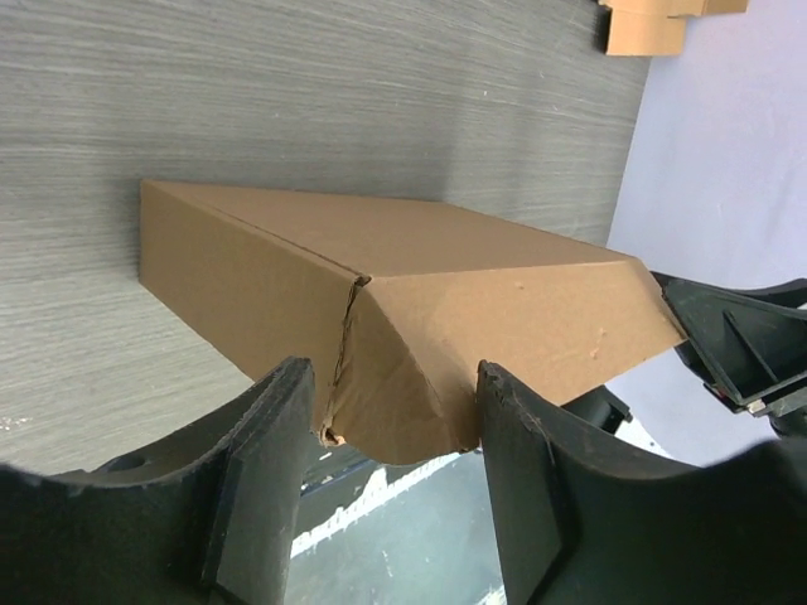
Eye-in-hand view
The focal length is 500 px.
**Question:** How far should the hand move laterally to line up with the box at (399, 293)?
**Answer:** right: 0.2 cm

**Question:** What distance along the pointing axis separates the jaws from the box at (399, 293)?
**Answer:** 2.2 cm

